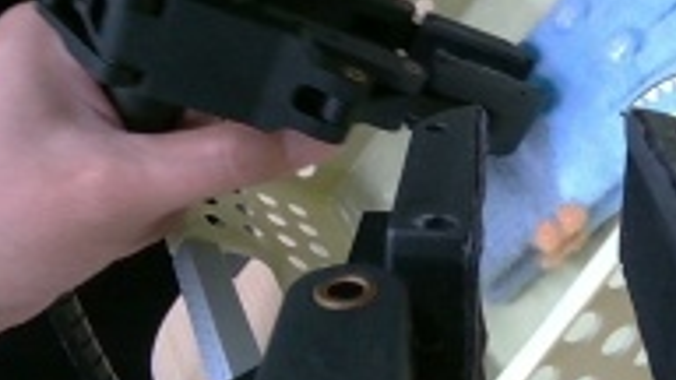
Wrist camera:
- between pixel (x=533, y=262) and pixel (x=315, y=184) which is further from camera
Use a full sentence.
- Between pixel (x=533, y=262) and pixel (x=315, y=184), the object deeper in the scene is pixel (x=315, y=184).
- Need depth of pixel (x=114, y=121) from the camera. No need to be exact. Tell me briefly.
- The range from the camera to pixel (x=114, y=121) is 231 mm.
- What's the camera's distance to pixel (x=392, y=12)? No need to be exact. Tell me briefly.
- Pixel (x=392, y=12) lies at roughly 246 mm from the camera.
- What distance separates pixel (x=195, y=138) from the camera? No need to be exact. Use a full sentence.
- The estimated depth of pixel (x=195, y=138) from the camera is 219 mm.
